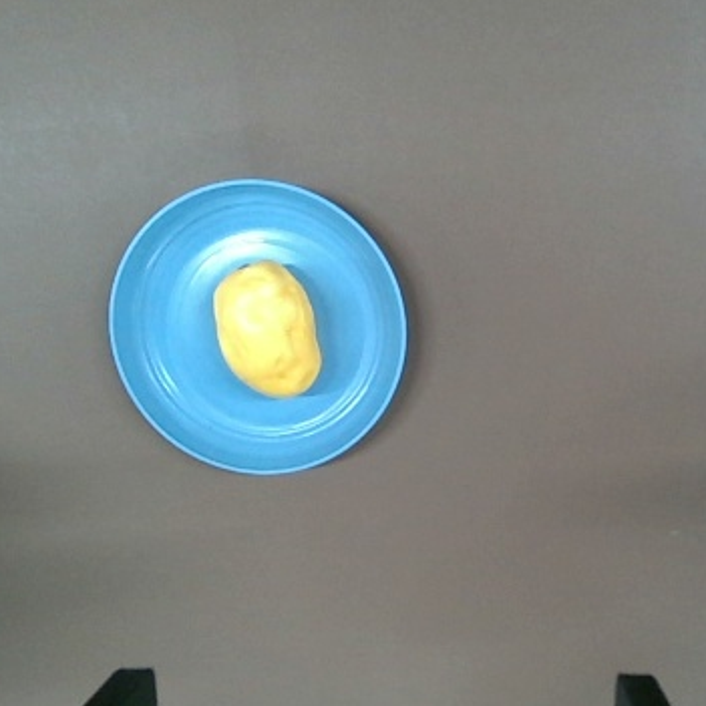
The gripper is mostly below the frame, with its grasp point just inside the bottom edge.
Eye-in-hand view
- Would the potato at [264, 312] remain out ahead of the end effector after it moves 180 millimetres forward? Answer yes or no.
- yes
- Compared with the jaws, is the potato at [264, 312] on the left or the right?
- left
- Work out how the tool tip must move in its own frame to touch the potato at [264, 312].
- 100 millimetres left, 81 millimetres up, 339 millimetres forward
